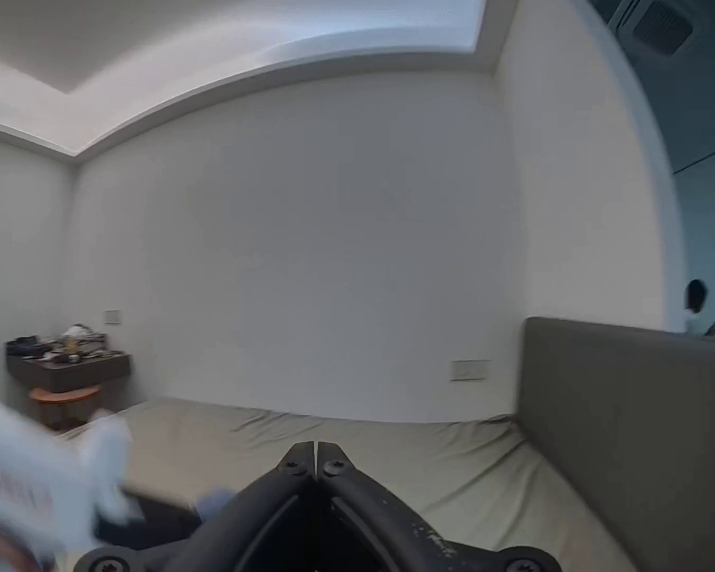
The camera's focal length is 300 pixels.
In this picture, how far from the camera is the surface at (220, 290)? Tell me briefly.
Answer:
Close to 149 cm.
Range to the surface at (208, 90)? Tell me briefly.
Answer:
About 143 cm from the camera.
What's the range from the camera to the surface at (452, 371)? Tell me briefly.
Answer:
I'd estimate 132 cm.
What's the depth of the surface at (427, 171) in this frame? Tell me briefly.
Answer:
Estimated at 139 cm.
Tell me the distance from the viewpoint to the surface at (264, 114). Tell me briefly.
Answer:
Close to 154 cm.
Compute the depth of the surface at (177, 374) in camera coordinates. Tell me briefly.
Answer:
150 cm, roughly.
